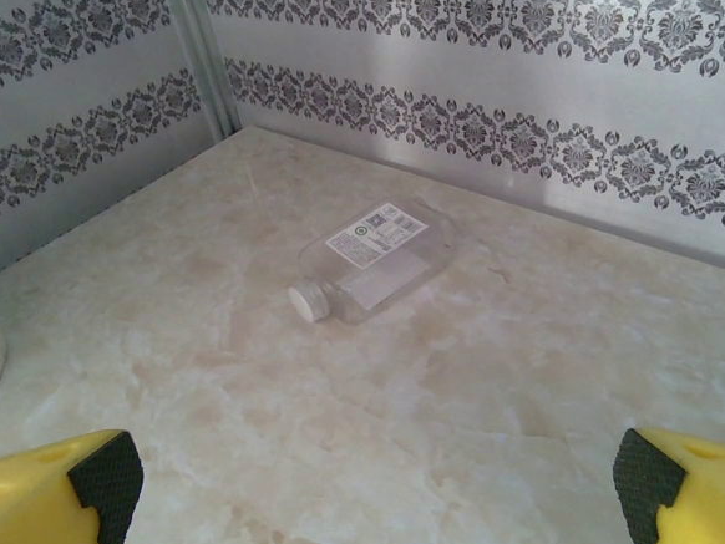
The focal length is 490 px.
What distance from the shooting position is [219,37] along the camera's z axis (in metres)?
0.739

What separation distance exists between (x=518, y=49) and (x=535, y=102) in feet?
0.183

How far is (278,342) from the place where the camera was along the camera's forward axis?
0.460 m

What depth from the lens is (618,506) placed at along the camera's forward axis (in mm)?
318

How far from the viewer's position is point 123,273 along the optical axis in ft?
1.858

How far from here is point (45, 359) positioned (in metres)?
0.481

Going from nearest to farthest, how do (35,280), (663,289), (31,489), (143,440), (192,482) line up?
(31,489), (192,482), (143,440), (663,289), (35,280)

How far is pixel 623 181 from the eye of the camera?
488 mm

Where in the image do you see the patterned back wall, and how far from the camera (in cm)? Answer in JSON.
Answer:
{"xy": [501, 77], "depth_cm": 50.4}

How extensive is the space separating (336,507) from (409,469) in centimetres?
5.7

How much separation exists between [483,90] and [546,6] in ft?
0.347

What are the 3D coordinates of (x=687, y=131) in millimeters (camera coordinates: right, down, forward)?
(290, -126, 425)

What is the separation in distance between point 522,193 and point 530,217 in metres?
0.038

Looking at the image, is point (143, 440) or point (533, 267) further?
point (533, 267)

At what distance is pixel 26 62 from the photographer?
0.598 metres

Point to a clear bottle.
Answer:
(370, 264)

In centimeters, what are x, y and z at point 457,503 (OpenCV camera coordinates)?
(6.5, 15.9, 33.4)

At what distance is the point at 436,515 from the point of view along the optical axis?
1.081ft
